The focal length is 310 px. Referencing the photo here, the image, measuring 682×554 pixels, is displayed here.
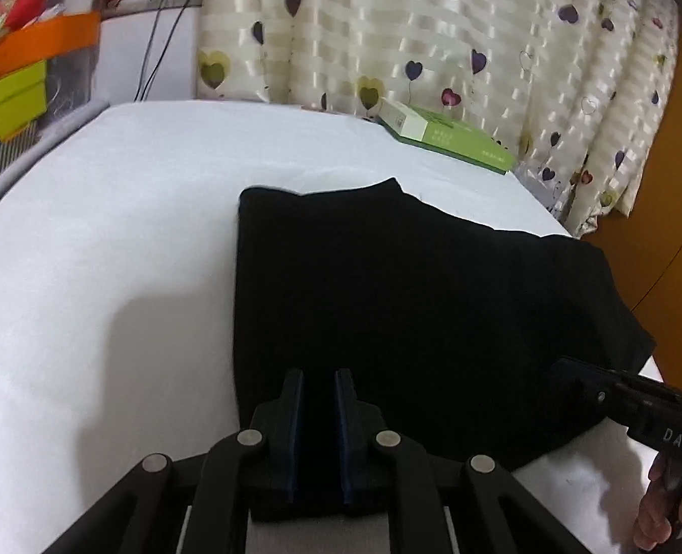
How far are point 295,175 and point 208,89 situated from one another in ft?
1.133

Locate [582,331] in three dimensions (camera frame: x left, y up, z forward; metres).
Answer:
(-0.202, -0.040, 0.197)

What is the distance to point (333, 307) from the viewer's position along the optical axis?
152 mm

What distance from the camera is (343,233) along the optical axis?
0.634 ft

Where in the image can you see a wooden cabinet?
(675, 178)

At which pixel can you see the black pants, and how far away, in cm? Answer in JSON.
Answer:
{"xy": [397, 294], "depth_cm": 16.9}

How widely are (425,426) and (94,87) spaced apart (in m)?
0.802

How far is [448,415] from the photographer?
5.00 inches

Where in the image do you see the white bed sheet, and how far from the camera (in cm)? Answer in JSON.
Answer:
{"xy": [94, 253], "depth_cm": 14.7}

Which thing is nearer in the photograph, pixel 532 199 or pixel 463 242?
pixel 463 242

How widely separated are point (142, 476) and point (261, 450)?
0.032 m

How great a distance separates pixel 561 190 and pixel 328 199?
2.904ft

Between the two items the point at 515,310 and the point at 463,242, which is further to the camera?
the point at 463,242

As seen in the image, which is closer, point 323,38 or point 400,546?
point 400,546

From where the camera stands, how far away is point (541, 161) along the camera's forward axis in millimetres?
676

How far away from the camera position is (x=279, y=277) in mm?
158

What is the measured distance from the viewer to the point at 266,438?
0.239 feet

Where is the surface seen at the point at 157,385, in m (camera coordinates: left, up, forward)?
(0.077, -0.045, 0.108)

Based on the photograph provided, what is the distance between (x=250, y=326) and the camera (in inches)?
5.35

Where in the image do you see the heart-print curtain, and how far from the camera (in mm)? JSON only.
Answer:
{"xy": [422, 42], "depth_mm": 471}

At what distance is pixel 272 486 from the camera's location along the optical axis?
0.060 metres

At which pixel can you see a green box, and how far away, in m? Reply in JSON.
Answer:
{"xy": [448, 137], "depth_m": 0.446}
